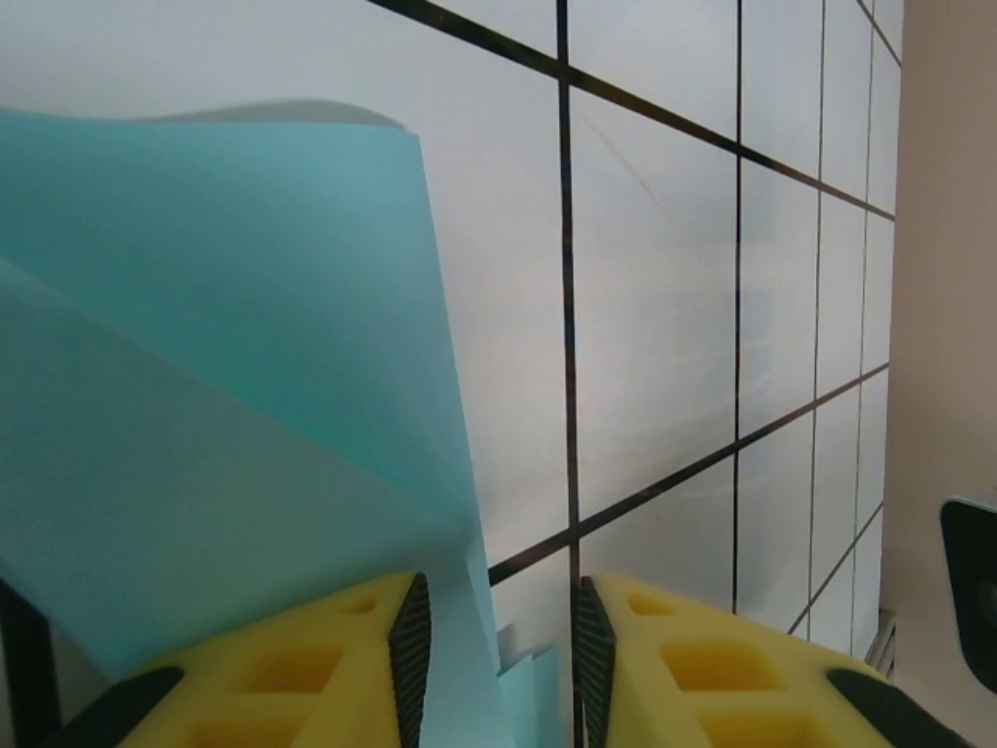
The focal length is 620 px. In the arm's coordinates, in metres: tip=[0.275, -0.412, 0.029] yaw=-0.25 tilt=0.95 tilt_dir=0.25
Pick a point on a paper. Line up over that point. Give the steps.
Paper: pixel (234, 443)
Spot straight below the gripper: (427, 575)
Offset right in the image ≈ -0.033 m
Offset up in the image ≈ 0.027 m
Image right, in the arm's axes = (cos(yaw), sin(yaw)) = (cos(-0.25), sin(-0.25)) = (0.969, -0.247)
Image up, in the arm's axes = (-sin(yaw), cos(yaw)) = (0.247, 0.969)
Move = offset right × image right + offset up × image up = -0.033 × (0.969, -0.247) + 0.027 × (0.247, 0.969) = (-0.025, 0.034) m
Goal = tip + move = (0.275, -0.412) + (-0.025, 0.034) = (0.250, -0.378) m
Length of the move = √((-0.025)² + 0.034²) = 0.042 m
Lined up before moving (within 0.02 m)? 0.042 ≥ 0.02, so no
